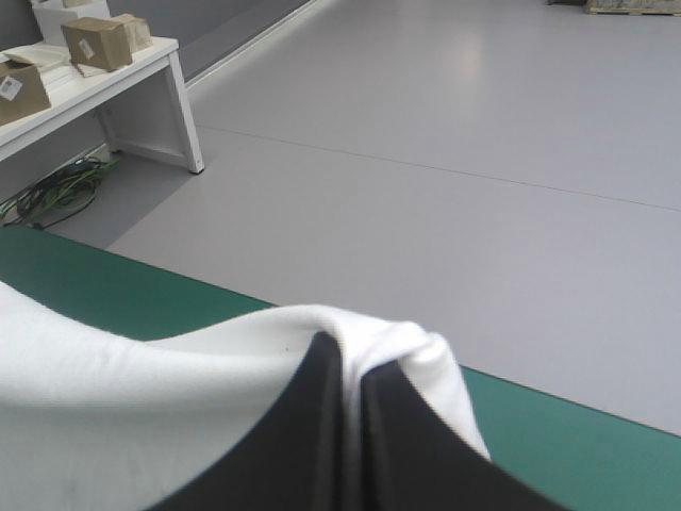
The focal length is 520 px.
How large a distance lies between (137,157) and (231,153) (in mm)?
479

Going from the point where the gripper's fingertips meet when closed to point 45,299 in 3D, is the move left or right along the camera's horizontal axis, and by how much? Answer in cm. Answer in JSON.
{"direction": "left", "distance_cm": 40.4}

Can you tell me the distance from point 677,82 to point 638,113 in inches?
19.13

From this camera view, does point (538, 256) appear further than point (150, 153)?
No

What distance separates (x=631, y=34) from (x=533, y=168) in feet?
6.170

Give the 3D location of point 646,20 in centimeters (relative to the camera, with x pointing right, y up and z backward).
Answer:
(213.2, 145.9, -369.2)

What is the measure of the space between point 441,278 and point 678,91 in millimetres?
2020

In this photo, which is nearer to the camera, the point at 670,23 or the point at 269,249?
the point at 269,249

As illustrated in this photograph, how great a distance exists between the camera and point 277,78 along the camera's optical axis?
3335mm

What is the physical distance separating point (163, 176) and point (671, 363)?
2133 mm

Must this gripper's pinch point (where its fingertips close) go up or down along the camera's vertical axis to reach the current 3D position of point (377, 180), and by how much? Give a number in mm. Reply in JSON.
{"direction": "up", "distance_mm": 252}

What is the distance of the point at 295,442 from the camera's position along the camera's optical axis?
75 millimetres

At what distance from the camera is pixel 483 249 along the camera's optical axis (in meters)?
1.905

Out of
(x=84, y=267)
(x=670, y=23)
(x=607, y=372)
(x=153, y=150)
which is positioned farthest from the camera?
(x=670, y=23)

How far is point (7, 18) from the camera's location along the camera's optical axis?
92.10 inches

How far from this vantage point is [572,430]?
0.528 meters

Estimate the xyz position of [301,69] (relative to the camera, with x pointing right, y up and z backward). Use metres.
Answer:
(-0.251, 1.040, -3.418)

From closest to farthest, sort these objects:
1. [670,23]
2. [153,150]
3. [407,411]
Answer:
[407,411] → [153,150] → [670,23]

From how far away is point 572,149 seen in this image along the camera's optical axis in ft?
8.014

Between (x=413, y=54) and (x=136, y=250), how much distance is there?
229.6cm

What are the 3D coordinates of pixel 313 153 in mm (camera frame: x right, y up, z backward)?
(-132, 371, -2554)

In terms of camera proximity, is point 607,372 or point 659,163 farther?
point 659,163

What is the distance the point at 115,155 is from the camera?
2698 mm

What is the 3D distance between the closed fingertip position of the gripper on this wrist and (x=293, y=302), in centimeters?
164.3

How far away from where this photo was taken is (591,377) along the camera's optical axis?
144.5 cm

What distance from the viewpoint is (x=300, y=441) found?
0.075 metres

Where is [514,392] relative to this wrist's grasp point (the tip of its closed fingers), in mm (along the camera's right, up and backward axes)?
(185, -142, -445)
